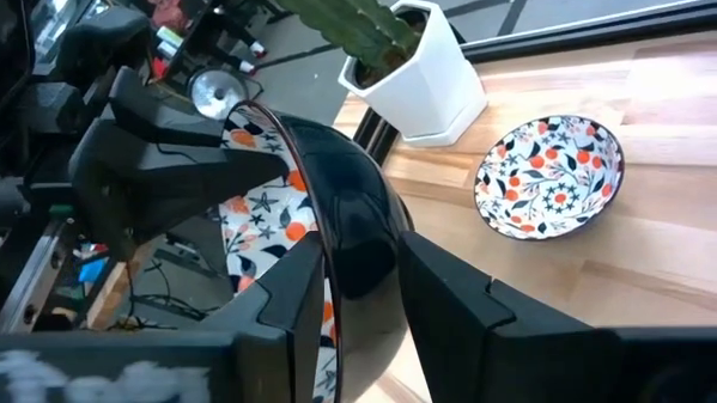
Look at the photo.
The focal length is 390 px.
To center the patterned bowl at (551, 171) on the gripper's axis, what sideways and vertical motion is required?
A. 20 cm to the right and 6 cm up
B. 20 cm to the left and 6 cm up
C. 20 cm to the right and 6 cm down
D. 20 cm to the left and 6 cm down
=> C.
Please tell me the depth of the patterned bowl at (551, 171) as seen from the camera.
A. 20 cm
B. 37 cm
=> B.
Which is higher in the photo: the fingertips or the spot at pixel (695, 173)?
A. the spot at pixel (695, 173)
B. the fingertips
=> A.
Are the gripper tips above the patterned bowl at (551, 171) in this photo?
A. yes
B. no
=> B.
